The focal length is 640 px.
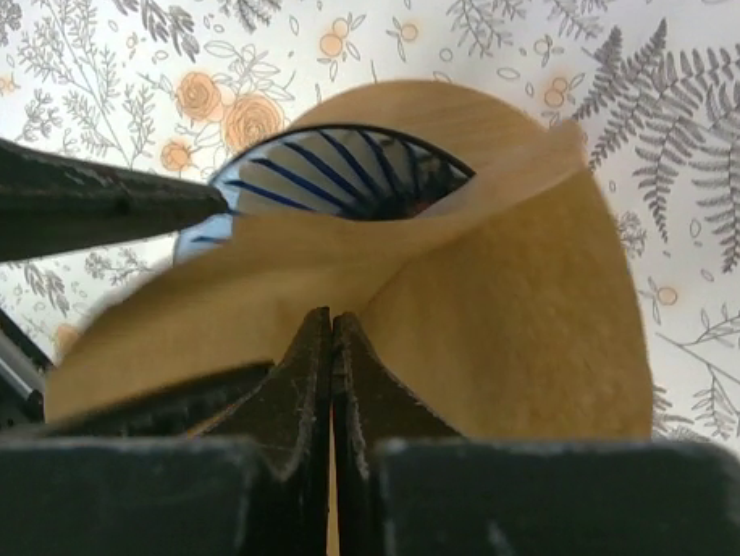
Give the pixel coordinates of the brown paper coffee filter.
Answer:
(521, 299)

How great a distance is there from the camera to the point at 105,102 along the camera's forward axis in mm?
383

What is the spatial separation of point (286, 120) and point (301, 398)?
0.275m

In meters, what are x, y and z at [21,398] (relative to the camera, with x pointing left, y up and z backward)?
(0.258, -0.089, -0.458)

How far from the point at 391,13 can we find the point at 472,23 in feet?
0.136

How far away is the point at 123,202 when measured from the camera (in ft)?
0.322

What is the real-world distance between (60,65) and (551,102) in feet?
0.990

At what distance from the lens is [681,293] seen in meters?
0.299

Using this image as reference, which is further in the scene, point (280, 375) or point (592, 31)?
point (592, 31)

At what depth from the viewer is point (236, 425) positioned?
0.083 m

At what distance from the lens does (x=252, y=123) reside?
1.157ft

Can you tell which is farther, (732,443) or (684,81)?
(732,443)

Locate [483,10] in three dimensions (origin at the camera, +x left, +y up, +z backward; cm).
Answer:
(-5.4, 12.8, -29.9)

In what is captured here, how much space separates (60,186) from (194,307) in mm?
50

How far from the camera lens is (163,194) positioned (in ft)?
0.350

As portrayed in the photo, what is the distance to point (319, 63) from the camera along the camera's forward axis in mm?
332

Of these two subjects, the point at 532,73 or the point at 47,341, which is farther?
the point at 47,341

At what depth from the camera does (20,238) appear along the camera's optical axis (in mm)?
95
